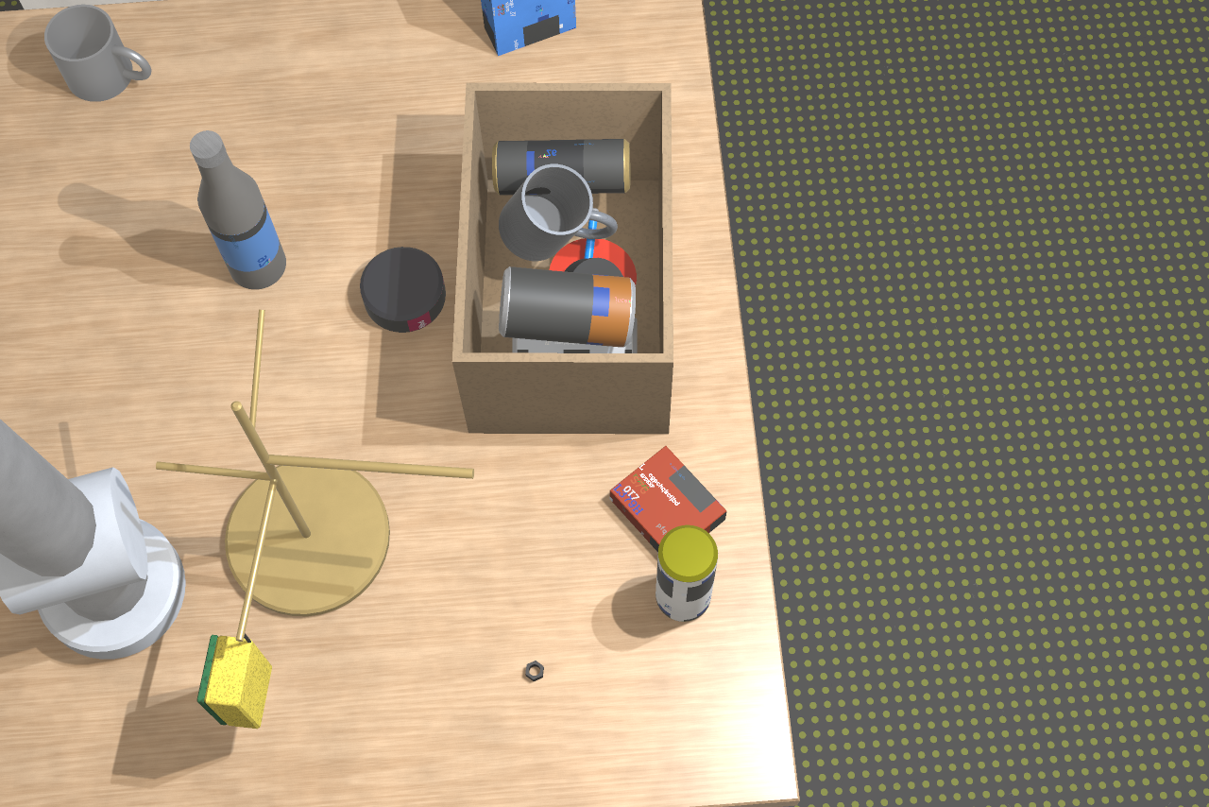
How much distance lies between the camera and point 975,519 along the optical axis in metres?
2.321

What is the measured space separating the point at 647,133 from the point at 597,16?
0.240 meters

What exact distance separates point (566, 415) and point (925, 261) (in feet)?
3.481

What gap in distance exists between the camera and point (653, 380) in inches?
59.61

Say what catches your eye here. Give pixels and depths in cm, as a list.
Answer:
- box (665, 498): 157.8 cm

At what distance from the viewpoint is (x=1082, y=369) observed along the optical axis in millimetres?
2412

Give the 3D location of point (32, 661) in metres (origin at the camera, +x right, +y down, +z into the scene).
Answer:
(-0.541, 0.244, 1.548)

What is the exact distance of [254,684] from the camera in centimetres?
143.1

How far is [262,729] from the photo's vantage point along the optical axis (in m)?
1.520

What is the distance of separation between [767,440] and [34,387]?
1083 millimetres

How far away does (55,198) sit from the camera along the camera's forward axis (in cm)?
174.9

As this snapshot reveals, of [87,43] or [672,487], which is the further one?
[87,43]

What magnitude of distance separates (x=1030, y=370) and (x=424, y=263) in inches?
43.31

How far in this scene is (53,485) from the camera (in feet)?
4.187

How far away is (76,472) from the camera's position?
1625 millimetres

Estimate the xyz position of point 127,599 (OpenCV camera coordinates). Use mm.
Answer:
(-440, 181, 1513)

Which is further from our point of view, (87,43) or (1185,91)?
(1185,91)

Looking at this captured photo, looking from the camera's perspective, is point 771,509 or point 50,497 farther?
point 771,509
